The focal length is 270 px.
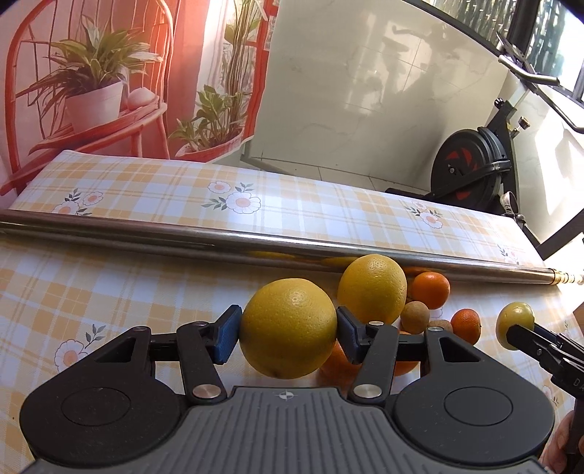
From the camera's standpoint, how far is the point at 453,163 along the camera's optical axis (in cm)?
109.1

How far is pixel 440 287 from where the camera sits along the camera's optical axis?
0.732 ft

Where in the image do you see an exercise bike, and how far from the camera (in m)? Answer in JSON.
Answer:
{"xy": [471, 171], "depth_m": 0.976}

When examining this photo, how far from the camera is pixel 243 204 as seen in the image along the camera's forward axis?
29.6 cm

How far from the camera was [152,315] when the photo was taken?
0.599 feet

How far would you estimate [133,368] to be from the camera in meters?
0.064

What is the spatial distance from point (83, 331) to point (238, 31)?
0.869 metres

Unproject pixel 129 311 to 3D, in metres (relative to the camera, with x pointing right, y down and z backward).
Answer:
(-0.120, 0.049, -0.180)

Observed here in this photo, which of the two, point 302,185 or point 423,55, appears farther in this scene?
point 423,55

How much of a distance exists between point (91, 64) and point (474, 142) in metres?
1.368

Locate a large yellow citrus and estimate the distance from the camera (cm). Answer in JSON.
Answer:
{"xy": [288, 328], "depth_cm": 11.4}

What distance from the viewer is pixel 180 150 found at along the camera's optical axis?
736mm

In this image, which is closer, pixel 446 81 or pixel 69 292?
pixel 69 292

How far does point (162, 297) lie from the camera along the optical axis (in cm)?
19.5

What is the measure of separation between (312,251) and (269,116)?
1105 mm

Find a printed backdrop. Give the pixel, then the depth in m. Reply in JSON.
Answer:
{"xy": [110, 80], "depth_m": 0.389}

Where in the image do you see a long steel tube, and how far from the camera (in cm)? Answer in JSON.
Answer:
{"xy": [256, 243], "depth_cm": 22.1}

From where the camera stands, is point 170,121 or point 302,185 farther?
point 170,121

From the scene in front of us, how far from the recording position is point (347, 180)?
4.496 ft

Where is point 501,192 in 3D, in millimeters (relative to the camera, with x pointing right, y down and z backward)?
(880, -222, -846)

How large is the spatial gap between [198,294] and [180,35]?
0.641m
